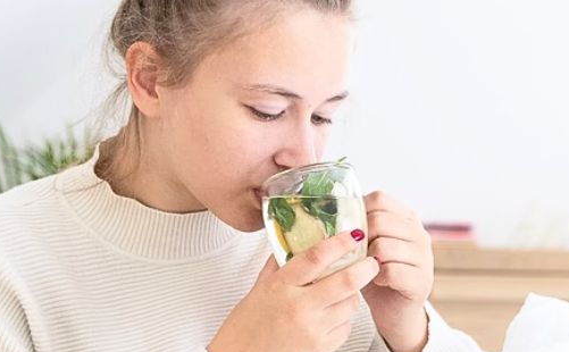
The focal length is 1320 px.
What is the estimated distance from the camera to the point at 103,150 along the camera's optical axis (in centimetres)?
157

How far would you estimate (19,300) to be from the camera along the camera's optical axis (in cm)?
136

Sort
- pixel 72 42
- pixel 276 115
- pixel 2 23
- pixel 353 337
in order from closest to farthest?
pixel 276 115 < pixel 353 337 < pixel 2 23 < pixel 72 42

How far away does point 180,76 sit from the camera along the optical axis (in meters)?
1.37

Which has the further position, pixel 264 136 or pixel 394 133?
pixel 394 133

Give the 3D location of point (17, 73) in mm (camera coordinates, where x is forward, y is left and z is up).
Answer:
(4121, 837, 322)

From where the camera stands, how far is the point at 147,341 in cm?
143

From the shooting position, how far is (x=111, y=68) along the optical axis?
1620 millimetres

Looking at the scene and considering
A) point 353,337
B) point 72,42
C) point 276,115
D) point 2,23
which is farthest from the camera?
point 72,42

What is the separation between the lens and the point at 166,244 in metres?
1.49

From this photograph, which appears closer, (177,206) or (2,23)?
(177,206)

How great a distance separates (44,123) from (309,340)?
3.33 m

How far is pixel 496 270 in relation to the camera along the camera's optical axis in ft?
12.4

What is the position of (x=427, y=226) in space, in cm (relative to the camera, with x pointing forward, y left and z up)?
(416, -45, -16)

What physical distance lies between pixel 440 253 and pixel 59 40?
139 cm

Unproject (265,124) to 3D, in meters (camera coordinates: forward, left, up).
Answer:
(1.29, 0.02, 0.05)

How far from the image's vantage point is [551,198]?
4.47m

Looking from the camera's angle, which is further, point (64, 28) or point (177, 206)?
point (64, 28)

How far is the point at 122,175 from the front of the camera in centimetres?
153

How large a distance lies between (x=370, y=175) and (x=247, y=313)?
10.7ft

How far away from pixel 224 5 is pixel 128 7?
0.63 feet

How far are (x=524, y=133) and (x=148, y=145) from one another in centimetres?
314

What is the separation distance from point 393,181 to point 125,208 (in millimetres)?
3026
